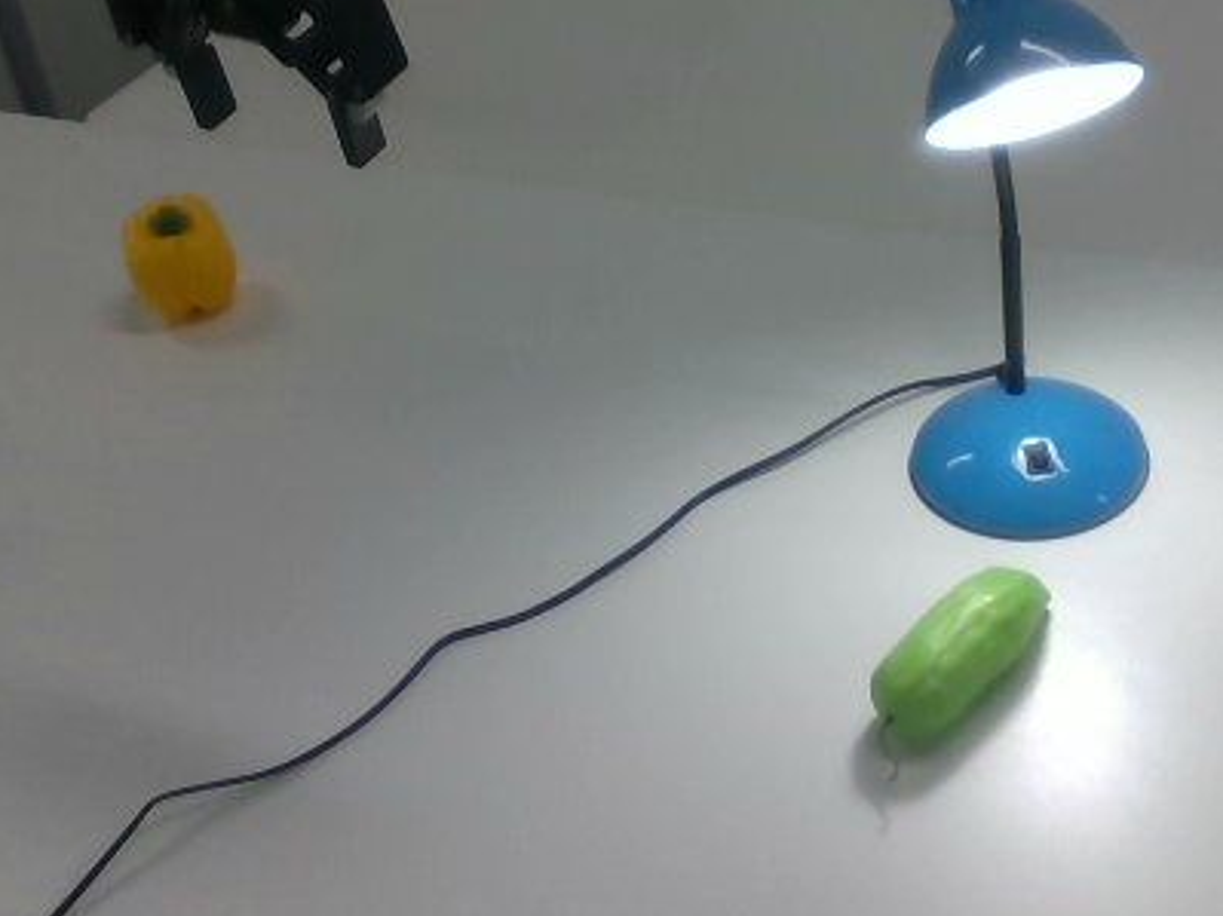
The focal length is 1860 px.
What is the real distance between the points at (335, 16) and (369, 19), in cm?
1.8
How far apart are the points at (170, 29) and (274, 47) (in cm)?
6.3
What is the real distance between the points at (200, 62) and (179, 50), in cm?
2.1
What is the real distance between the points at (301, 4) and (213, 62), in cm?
8.8
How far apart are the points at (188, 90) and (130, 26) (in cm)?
3.9
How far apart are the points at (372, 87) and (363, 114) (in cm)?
3.0
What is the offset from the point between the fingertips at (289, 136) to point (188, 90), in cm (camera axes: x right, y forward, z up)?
-4.7, -0.2, 2.1
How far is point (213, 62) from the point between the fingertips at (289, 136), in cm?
5.2
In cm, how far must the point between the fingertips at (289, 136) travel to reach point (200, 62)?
5.4
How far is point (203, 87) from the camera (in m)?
0.88
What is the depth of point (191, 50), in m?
0.87
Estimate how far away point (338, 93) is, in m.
0.81
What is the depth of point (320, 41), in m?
0.82
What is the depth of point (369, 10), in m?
0.80
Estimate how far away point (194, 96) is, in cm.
87.6
